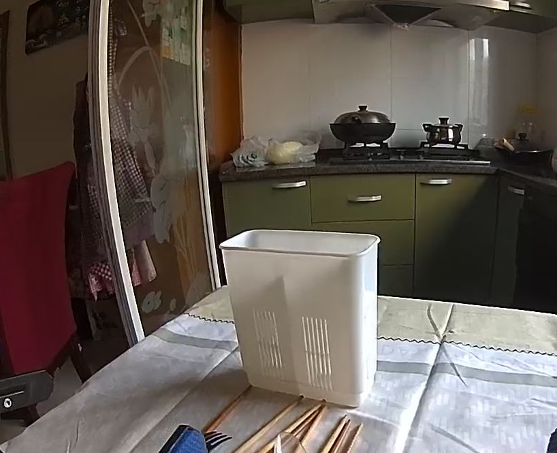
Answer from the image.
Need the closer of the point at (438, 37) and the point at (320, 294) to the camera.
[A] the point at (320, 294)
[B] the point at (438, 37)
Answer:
A
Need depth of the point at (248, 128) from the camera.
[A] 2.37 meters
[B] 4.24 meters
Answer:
A
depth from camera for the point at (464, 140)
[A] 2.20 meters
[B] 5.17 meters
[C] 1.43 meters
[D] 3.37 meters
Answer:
A
